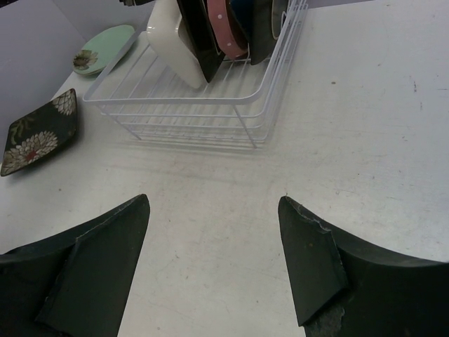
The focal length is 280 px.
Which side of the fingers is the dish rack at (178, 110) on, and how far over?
8.5 centimeters left
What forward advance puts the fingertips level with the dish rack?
34.5 centimeters
